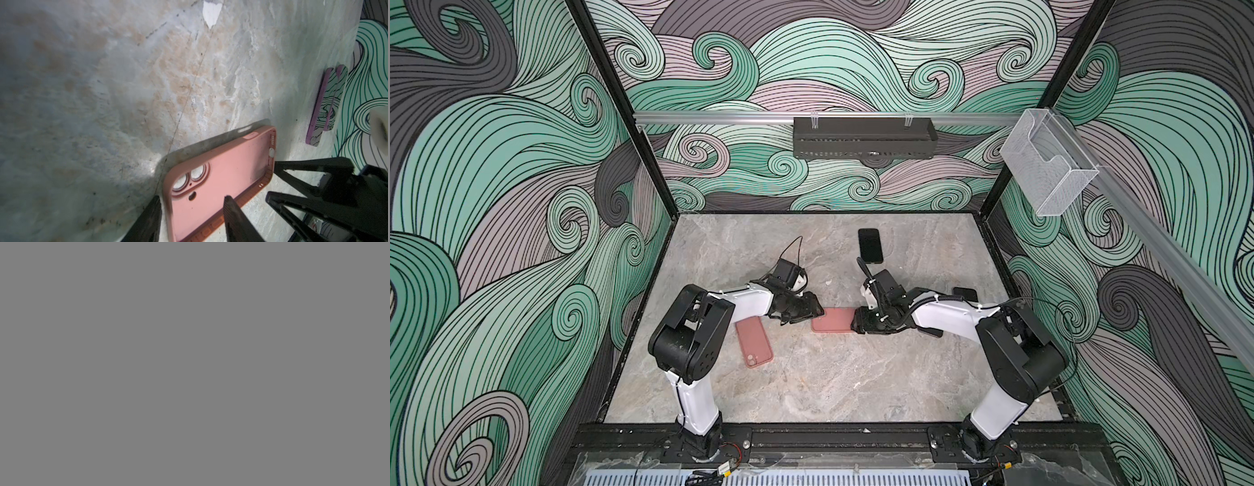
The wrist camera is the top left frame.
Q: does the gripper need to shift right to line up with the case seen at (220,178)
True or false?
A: True
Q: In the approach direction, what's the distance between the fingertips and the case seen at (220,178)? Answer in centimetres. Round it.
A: 3 centimetres in the pointing direction.
